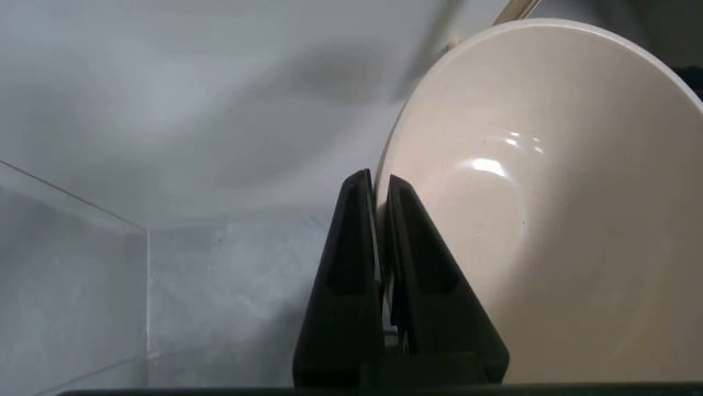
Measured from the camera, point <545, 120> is 15 centimetres away.
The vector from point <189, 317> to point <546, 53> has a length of 69 centimetres.
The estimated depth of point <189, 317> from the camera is 65 centimetres.
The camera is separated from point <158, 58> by 19 centimetres.
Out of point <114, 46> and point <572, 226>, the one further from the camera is point <114, 46>.
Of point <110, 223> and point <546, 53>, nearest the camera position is point <546, 53>.
